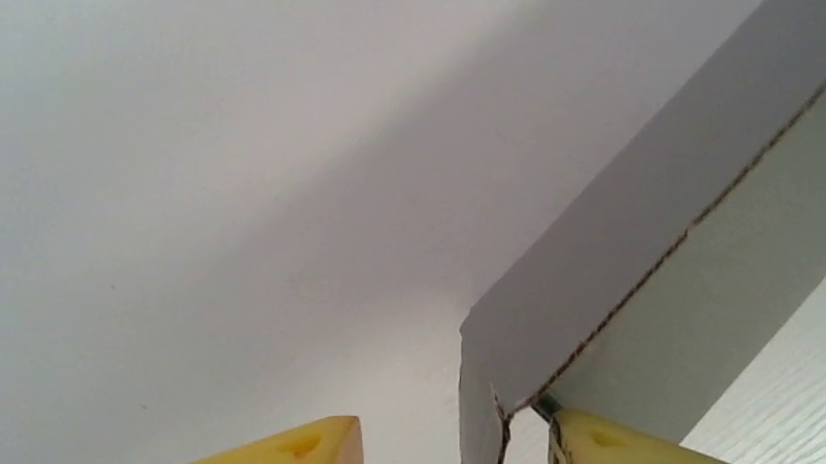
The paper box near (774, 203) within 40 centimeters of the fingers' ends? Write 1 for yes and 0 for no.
1
